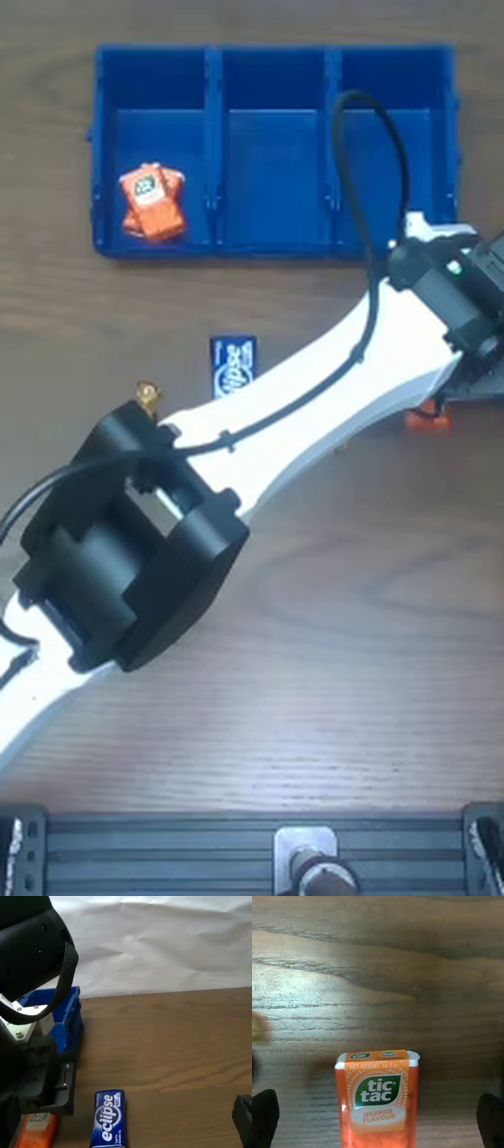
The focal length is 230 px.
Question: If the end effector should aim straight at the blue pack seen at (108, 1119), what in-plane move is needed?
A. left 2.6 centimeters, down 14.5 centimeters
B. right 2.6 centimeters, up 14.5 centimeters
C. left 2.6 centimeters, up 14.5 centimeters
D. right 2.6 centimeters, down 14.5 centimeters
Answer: A

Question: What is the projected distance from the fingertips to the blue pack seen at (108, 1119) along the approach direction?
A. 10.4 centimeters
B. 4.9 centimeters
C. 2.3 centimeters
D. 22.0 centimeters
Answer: A

